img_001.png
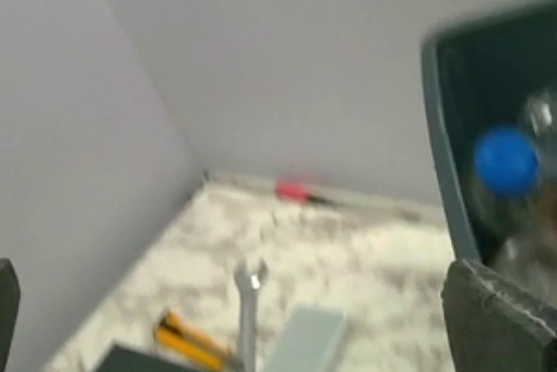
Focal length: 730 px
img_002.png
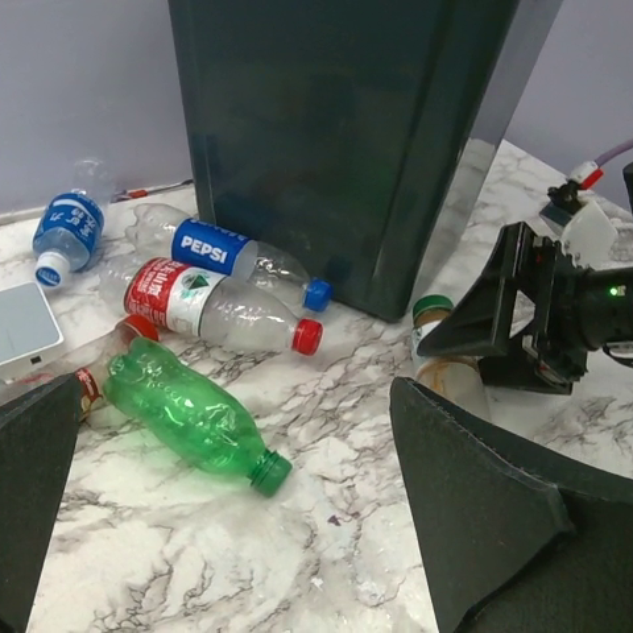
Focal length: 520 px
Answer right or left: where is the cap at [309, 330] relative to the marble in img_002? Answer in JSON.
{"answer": "right"}
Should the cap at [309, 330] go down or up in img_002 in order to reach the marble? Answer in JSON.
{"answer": "down"}
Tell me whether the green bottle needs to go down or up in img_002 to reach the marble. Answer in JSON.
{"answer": "down"}
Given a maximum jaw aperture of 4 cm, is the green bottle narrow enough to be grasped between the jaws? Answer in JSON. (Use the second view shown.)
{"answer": false}
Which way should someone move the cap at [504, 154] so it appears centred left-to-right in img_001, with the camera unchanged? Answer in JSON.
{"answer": "left"}
